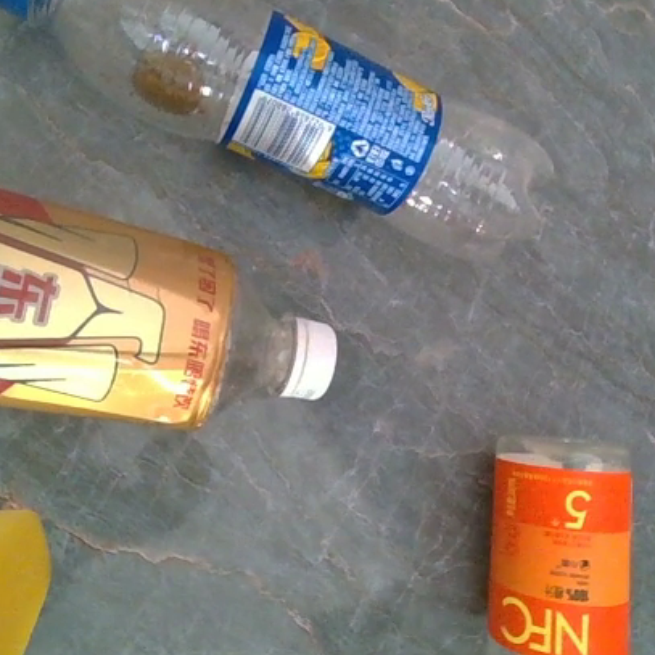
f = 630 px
[request] Which direction, right or left as seen in the image, should the blue-labelled bottle at (169, 37) be nudged to get it farther from the white cap at (313, 370)?
[reply] left
[request] Which side of the frame, right or left, would you cut away to lose the blue-labelled bottle at (169, 37) while keeping the white cap at (313, 370)?
[reply] left
